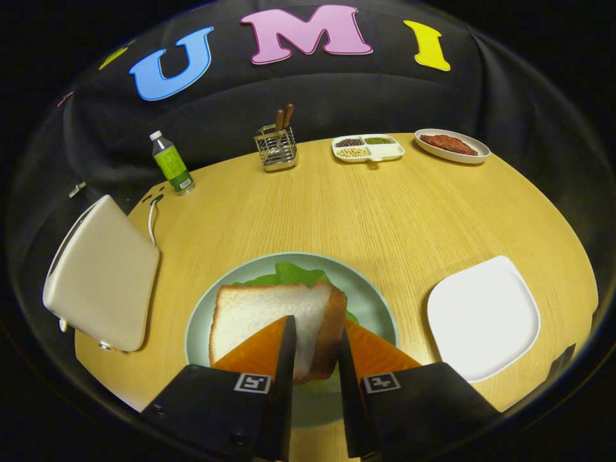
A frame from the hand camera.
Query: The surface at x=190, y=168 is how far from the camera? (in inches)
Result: about 24.5 inches
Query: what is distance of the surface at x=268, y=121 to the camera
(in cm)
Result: about 53.2 centimeters
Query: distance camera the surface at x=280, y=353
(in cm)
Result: about 9.3 centimeters
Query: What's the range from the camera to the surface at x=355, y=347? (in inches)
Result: about 3.9 inches
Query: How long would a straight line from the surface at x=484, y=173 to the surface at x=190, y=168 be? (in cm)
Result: about 84.9 centimeters
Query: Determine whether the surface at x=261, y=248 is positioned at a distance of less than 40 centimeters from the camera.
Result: yes
